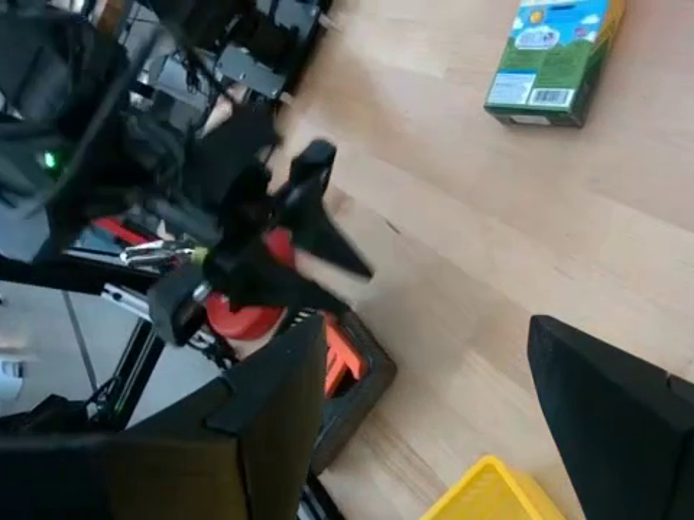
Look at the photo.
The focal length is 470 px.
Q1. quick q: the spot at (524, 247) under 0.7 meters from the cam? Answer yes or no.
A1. Yes

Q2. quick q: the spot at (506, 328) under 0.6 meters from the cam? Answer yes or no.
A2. Yes

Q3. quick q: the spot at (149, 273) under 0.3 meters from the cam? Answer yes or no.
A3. No

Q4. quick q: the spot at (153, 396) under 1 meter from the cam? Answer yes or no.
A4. Yes

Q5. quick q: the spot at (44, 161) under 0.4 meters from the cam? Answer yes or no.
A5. Yes

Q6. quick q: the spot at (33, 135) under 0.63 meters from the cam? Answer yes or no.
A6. Yes

